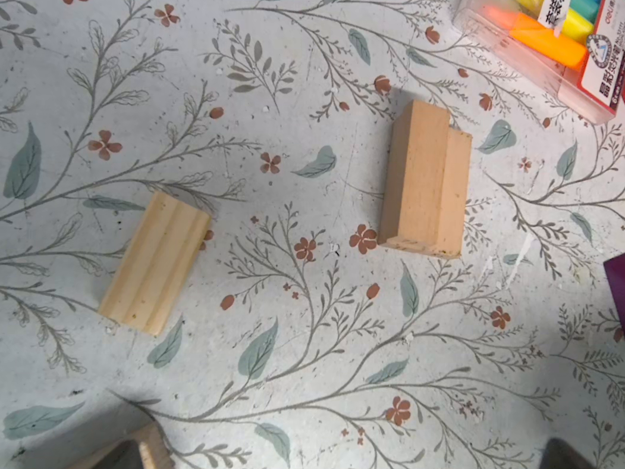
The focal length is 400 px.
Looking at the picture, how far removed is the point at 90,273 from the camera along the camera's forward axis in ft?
0.674

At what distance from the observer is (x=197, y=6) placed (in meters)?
0.232

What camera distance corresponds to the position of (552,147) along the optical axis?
0.280 m

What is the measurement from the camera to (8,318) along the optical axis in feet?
0.642

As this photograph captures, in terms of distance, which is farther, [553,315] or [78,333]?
[553,315]

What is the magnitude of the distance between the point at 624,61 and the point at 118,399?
38.8 centimetres

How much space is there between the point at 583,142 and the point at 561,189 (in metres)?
0.042

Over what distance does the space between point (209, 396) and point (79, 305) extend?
7.5cm

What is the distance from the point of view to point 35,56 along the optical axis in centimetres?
21.1

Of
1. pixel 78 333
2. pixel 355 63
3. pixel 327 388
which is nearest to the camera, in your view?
pixel 78 333

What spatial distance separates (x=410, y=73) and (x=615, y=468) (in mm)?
288

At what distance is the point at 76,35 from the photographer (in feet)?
0.709

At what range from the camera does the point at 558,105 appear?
286mm

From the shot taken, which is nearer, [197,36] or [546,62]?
[197,36]

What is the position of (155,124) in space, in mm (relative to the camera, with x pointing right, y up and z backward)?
(-82, 55, -220)

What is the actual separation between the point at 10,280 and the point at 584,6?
1.288 ft

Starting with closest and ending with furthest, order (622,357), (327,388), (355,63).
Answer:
(327,388) → (355,63) → (622,357)

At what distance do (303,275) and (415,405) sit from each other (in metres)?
0.099

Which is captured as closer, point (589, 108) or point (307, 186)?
point (307, 186)

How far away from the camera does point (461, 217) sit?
240 mm

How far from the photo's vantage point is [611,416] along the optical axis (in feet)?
0.874

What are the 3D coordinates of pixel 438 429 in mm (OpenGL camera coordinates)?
(77, -109, -236)

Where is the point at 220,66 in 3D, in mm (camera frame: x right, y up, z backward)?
(-51, 88, -231)
